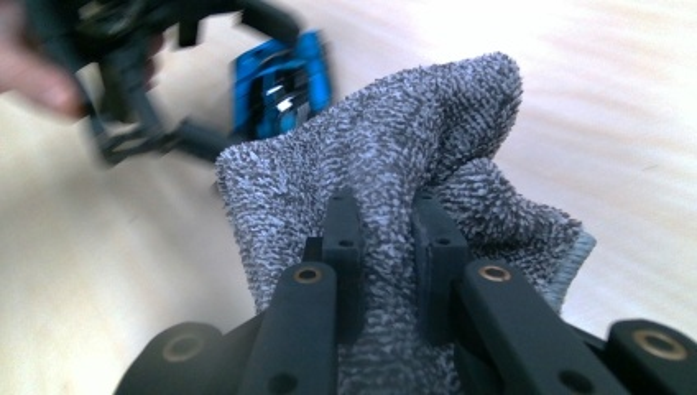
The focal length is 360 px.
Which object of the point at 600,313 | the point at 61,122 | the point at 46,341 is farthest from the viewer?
the point at 61,122

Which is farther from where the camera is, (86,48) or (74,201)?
(74,201)

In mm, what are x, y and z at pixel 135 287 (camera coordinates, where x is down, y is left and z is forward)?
(54, 127, 212)

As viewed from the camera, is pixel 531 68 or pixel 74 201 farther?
pixel 74 201

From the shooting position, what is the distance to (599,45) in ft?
0.667

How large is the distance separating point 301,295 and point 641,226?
0.165 m

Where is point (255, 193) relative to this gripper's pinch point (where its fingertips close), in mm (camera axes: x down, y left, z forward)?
(-8, 39, 4)

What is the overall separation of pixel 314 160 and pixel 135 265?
0.167 meters

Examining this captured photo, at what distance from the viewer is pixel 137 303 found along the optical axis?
206 mm

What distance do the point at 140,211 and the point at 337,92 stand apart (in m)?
0.155

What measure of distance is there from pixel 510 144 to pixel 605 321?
9.3 cm

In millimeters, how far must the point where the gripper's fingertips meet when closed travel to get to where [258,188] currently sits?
39

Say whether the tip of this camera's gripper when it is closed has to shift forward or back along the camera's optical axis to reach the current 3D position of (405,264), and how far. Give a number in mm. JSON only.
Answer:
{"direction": "back", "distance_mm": 31}

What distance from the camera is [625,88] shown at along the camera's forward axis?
187 millimetres

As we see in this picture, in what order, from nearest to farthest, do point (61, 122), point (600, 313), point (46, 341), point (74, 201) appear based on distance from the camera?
1. point (600, 313)
2. point (46, 341)
3. point (74, 201)
4. point (61, 122)

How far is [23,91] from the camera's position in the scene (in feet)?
0.529

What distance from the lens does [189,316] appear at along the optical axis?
7.62 inches

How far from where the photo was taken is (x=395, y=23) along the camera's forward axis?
0.258 metres

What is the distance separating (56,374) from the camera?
0.652 feet

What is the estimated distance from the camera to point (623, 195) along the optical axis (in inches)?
6.41

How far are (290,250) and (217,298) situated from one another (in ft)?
0.375

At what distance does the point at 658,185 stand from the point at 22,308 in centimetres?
36.5

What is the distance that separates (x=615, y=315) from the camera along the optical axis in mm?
143

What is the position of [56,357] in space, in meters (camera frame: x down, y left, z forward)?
(0.092, 0.167, 0.204)

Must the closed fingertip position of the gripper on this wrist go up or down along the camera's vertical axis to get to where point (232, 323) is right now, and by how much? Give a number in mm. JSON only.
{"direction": "down", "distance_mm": 59}

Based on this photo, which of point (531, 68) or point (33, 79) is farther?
point (531, 68)

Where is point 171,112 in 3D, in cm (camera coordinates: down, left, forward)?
(-6.6, 13.9, 28.1)
